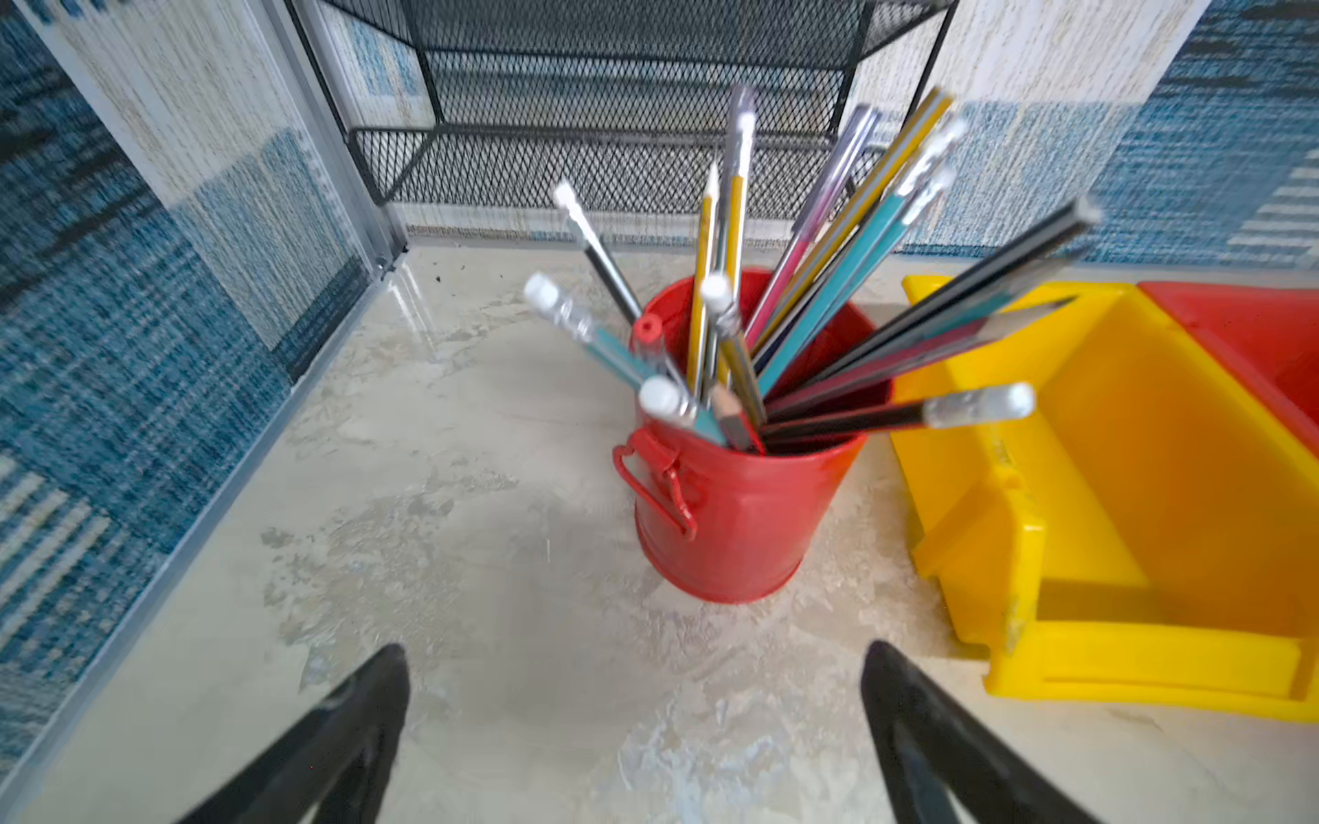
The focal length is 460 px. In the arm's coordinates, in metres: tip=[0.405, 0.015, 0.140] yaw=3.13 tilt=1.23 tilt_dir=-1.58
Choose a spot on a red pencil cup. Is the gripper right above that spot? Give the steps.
Red pencil cup: pixel (736, 513)
Spot straight below the gripper: (634, 764)
Gap right in the picture ≈ 0.037 m
Gap up in the picture ≈ 0.056 m
Picture right, in the arm's axes = (cos(yaw), sin(yaw)) = (cos(3.13), sin(3.13)) = (-1.000, 0.012)
Picture up, in the arm's axes = (-sin(yaw), cos(yaw)) = (-0.012, -1.000)
Move = gap right · picture right + gap up · picture up = 0.037 · (-1.000, 0.012) + 0.056 · (-0.012, -1.000) = (-0.038, -0.056) m
Target = tip + move = (0.405, 0.015) + (-0.038, -0.056) = (0.367, -0.041) m
Length of the move = √((-0.038)² + (-0.056)²) = 0.068 m
Lined up (within 0.02 m)? 0.068 ≥ 0.02, so no
